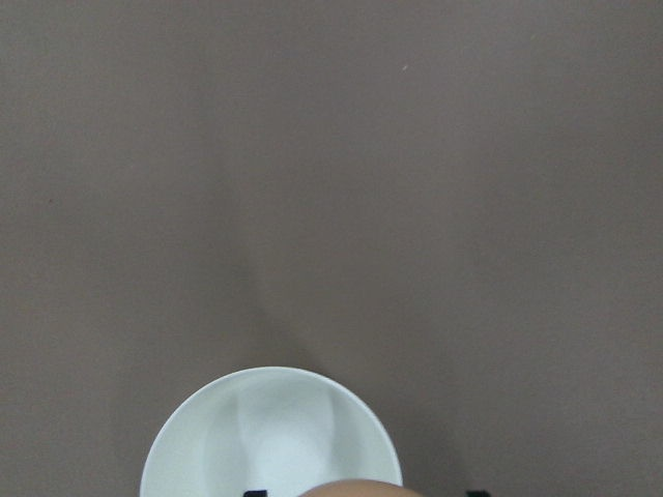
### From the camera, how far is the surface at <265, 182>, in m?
0.267 metres

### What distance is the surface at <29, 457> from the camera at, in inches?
10.5 inches

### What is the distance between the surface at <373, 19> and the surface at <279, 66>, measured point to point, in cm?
5.9 centimetres

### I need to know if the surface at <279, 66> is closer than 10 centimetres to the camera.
No

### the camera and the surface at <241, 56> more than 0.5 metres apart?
No

